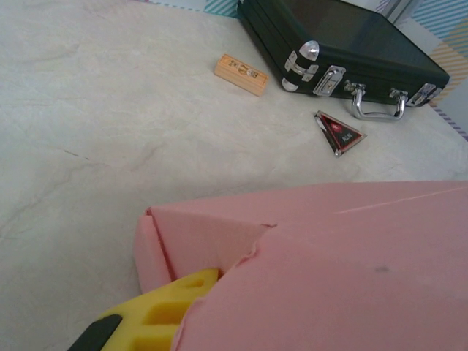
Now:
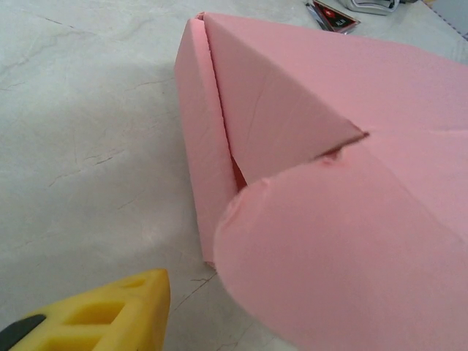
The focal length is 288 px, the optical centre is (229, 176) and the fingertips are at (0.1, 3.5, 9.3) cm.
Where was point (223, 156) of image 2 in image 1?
out of view
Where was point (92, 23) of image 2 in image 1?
[107, 153]
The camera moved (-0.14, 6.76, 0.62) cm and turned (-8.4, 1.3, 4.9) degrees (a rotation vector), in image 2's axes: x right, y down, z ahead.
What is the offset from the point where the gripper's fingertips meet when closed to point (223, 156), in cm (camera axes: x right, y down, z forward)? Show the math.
Same point in image 1: out of view, so can't triangulate
Estimated depth ≈ 11.5 cm
Right of the camera = (x - centre x) · depth / focal length = (223 - 229) · 11.5 / 288 = -0.2 cm
Down from the camera = (y - centre y) · depth / focal length = (156 - 176) · 11.5 / 288 = -0.8 cm
Offset = (right, down, depth) - fingertips = (-0.2, -0.8, 11.5) - (0.1, 3.5, 9.3) = (-0.3, -4.3, 2.2) cm
Between the fingers? no
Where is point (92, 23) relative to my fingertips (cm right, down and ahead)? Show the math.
Same point in image 1: (107, 153)
Lens distortion: small
With the camera's turn undone = (107, 153) rotated by (8.4, -1.3, -4.9) degrees = (93, 121)
Disparity in y = 121 - 23 = 98 px
Pixels from centre = 121 - 176 = -55 px
Depth = (focal length · move down - pixels from centre · move ahead) / disparity = (288 · 6.76 - (-55) · 0.62) / 98 = (1946.88 - (-34.1)) / 98 = 1980.98 / 98 = 20.2 cm
Right of the camera ≈ -9.8 cm
Down from the camera ≈ -10.9 cm
Offset = (right, down, depth) - fingertips = (-9.8, -10.9, 20.2) - (0.1, 3.5, 9.3) = (-9.9, -14.4, 10.9) cm
Between the fingers? no
